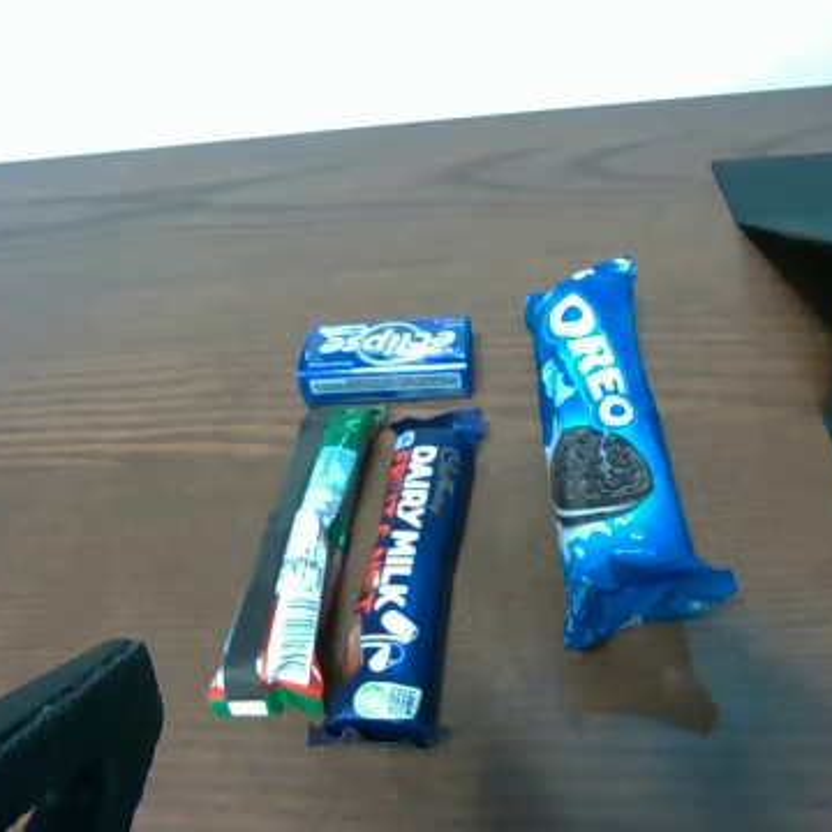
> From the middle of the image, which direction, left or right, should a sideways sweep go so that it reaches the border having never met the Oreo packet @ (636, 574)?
left
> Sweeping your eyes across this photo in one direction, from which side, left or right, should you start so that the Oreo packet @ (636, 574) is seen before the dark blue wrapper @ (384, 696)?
right
